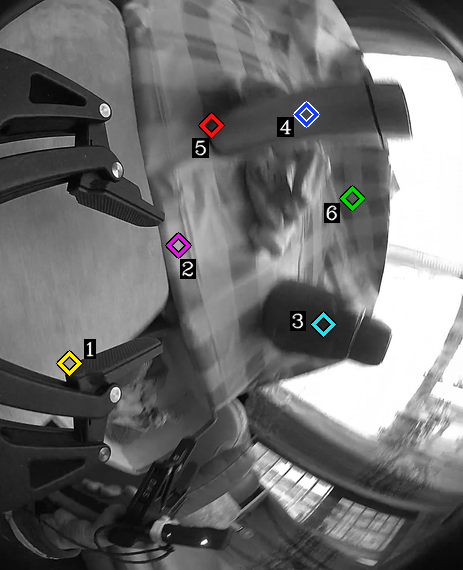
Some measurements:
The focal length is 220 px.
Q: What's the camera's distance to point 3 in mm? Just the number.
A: 308
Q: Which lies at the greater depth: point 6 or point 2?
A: point 6
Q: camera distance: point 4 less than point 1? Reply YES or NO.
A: YES
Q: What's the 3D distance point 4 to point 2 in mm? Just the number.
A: 190
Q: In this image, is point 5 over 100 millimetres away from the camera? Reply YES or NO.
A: YES
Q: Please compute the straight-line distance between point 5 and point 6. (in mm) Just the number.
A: 506
